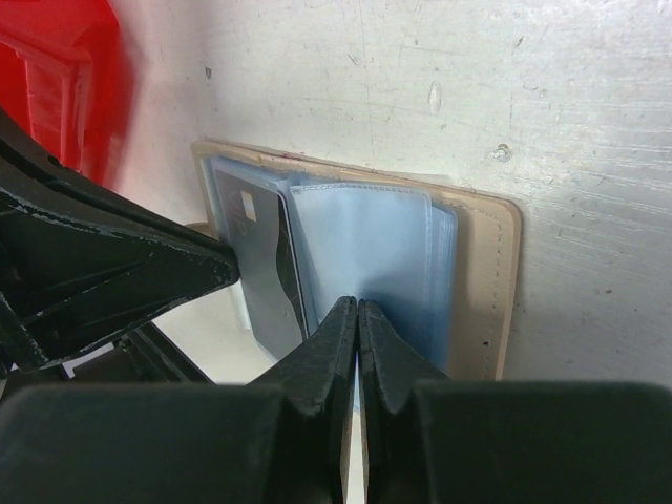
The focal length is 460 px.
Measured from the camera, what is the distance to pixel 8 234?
0.531 ft

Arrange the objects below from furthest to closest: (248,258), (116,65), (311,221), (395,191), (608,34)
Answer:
(116,65)
(248,258)
(311,221)
(395,191)
(608,34)

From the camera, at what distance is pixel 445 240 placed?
0.374ft

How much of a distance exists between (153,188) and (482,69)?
0.795 feet

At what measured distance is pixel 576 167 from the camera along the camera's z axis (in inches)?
3.42

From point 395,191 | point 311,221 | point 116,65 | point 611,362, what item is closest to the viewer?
point 611,362

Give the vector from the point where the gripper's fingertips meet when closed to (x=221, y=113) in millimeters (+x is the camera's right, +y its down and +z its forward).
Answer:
(-54, -74, 39)

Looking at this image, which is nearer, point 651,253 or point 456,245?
point 651,253

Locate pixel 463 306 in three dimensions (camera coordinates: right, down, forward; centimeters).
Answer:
(3.4, 1.4, 11.8)

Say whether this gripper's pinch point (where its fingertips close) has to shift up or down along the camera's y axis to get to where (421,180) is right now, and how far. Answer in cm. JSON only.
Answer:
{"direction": "up", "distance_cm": 3.7}

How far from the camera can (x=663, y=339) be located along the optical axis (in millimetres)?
85

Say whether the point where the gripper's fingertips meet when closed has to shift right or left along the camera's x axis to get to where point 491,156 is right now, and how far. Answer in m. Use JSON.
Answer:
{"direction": "right", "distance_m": 0.028}

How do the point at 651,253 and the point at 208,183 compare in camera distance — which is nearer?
the point at 651,253

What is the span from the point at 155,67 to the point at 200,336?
189 mm

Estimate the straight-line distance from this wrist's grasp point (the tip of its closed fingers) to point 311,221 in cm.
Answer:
3.2

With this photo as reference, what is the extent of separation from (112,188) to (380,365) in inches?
13.35

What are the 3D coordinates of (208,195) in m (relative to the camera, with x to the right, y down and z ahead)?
(-0.057, -0.025, 0.209)

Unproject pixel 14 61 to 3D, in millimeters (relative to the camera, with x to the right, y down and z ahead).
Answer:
(-206, -123, 304)

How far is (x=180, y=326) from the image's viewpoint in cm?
37.2

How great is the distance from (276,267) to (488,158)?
102 mm

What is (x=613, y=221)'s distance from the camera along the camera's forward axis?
85mm

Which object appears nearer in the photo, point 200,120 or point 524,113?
point 524,113

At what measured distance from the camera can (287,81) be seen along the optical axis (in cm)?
14.7

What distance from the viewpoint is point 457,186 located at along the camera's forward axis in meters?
0.111

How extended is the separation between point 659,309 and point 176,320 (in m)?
0.350

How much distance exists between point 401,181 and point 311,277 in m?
0.058

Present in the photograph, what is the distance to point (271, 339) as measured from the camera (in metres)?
0.210
